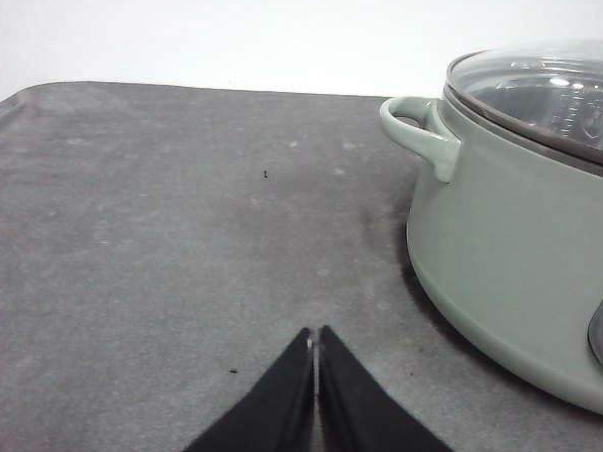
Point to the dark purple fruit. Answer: Not in frame.
